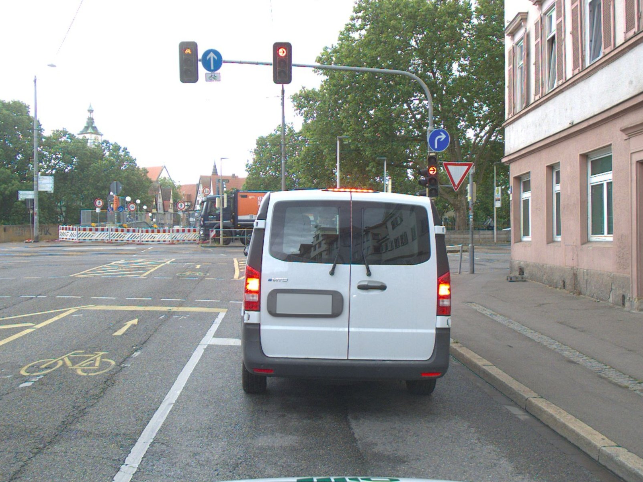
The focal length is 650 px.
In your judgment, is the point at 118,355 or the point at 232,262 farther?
the point at 232,262

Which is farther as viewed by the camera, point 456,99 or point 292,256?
point 456,99

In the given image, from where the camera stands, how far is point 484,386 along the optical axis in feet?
22.3

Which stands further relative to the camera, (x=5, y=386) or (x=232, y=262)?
(x=232, y=262)

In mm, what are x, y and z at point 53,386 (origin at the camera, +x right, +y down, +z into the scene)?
(-2615, 1353, 6304)

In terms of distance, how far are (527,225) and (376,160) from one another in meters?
23.8

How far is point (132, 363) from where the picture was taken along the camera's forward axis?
7413 millimetres

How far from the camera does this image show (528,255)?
17.9 m

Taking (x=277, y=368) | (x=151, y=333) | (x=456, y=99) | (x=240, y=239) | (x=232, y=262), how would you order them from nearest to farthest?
(x=277, y=368)
(x=151, y=333)
(x=232, y=262)
(x=240, y=239)
(x=456, y=99)

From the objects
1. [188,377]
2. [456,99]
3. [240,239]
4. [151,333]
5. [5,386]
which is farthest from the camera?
[456,99]

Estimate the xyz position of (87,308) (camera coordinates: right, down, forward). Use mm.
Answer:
(-4249, 1167, 11753)

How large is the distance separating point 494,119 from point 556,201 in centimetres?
3559

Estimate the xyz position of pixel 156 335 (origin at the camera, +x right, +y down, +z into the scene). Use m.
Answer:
(-2.35, 1.29, 9.18)

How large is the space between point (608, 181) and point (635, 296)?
2669 millimetres

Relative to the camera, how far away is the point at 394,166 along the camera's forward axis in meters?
48.9

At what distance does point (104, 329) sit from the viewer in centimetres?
961

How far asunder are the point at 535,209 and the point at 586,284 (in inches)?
148

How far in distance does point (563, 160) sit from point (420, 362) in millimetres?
11182

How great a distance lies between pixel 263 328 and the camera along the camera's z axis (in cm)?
534

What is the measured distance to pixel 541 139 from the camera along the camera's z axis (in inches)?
654

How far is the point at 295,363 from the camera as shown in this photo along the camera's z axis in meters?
5.35

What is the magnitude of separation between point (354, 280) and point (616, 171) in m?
8.94

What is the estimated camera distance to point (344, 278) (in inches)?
214
